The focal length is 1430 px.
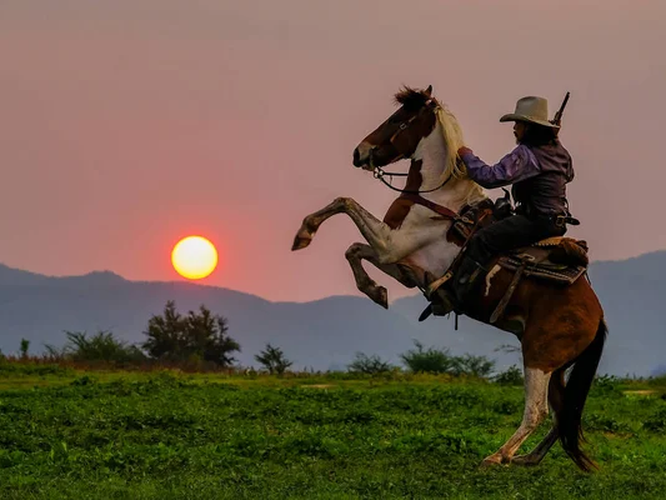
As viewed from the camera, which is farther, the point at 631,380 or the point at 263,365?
the point at 263,365

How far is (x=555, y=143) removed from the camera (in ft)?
48.8

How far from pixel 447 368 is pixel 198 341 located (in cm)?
1444

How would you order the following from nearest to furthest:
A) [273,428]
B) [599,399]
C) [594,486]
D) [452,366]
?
1. [594,486]
2. [273,428]
3. [599,399]
4. [452,366]

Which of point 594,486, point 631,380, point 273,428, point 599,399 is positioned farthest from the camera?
point 631,380

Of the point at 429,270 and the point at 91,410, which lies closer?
the point at 429,270

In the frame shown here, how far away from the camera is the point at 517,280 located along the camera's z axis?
14757 mm

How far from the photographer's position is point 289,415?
67.9 ft

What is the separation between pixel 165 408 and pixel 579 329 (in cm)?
815

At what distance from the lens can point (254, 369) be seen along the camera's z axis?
118 feet

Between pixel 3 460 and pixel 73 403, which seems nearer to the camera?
pixel 3 460

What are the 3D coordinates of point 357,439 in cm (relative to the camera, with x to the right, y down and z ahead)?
(30, 229, 1731)

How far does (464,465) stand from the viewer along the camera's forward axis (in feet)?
48.3

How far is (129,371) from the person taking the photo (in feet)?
108

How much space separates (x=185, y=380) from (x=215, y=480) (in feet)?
44.4

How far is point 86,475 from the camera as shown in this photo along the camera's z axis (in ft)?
46.2

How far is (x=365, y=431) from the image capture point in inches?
718

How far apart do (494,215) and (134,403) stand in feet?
28.3

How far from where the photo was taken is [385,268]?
15.6 m

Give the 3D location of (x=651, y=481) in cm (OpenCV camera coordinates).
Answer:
(295, 215, 1327)

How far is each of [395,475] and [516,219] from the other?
2.98 meters

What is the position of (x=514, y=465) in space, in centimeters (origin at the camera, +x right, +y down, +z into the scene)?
(184, 219, 1454)

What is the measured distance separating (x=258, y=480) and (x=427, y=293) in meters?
2.92
